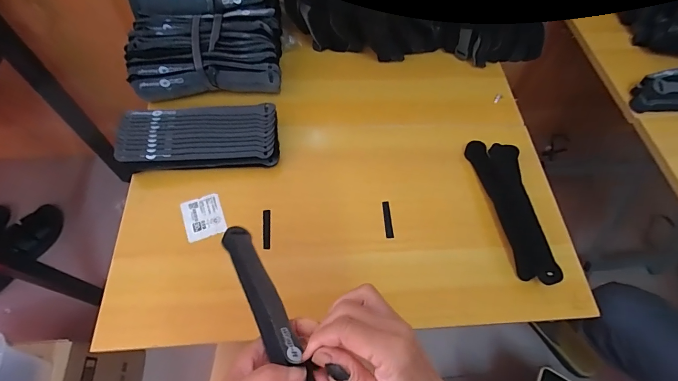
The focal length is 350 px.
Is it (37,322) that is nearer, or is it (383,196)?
(383,196)

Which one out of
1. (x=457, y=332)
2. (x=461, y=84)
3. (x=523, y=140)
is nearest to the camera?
(x=523, y=140)

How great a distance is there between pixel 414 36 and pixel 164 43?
0.39 meters

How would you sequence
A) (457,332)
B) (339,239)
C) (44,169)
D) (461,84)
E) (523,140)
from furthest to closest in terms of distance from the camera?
(44,169)
(457,332)
(461,84)
(523,140)
(339,239)

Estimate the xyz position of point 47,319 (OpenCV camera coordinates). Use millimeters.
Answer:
(-771, 340, 923)

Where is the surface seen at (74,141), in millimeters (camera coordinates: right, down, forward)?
(-763, -142, 1006)

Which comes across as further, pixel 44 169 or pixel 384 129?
pixel 44 169

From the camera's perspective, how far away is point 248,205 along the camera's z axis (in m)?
0.47

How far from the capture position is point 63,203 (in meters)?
0.98

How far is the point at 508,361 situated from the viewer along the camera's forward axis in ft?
2.81

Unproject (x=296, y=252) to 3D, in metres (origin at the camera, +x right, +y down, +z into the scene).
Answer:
(-0.054, 0.079, 0.442)

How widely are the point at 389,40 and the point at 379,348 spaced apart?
1.552ft

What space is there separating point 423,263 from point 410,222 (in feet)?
0.19

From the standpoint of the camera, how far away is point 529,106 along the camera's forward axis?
999 mm

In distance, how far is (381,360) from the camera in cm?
23.0

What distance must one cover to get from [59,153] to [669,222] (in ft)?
5.69

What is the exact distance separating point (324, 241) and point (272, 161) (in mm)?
133

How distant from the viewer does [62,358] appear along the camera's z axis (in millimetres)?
560

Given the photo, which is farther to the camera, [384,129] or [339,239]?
[384,129]

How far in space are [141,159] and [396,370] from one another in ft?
1.33

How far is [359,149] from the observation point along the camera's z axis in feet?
1.77

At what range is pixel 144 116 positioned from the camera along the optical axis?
0.48 meters

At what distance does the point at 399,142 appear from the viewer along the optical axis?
21.53 inches
